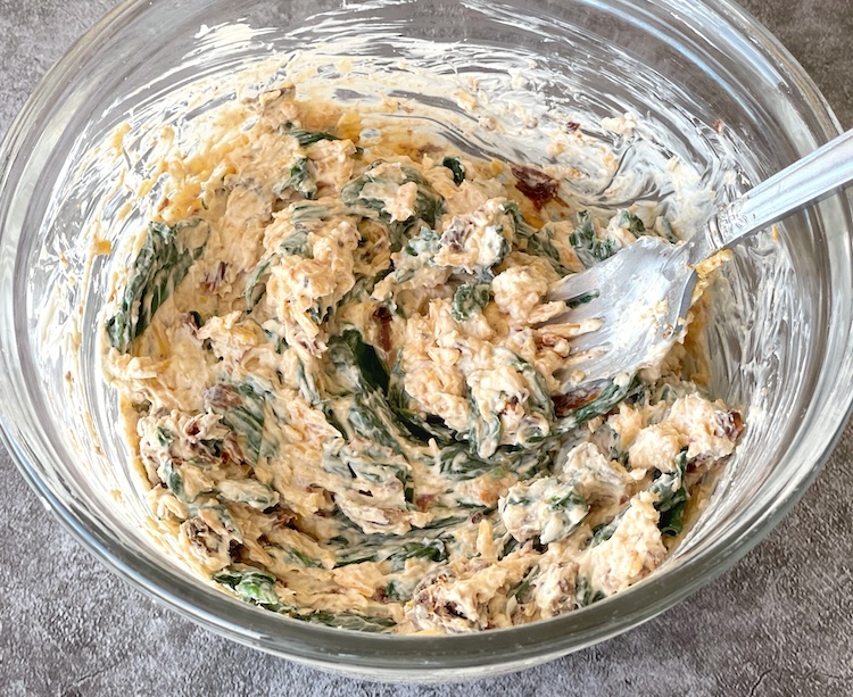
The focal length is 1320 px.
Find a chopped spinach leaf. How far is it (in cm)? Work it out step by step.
Location: (155, 276)
Endpoints: (113, 345), (192, 220)
Apparent size = sqrt((192 - 113)**2 + (345 - 220)**2) = 148 px
Physical size ~ 3.8 cm
Depth = focal length * physical size / apparent size = 1320 * 3.8 / 148 = 33.9 cm
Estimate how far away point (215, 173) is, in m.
0.35
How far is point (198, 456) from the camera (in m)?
0.32
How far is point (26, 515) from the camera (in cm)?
36.7
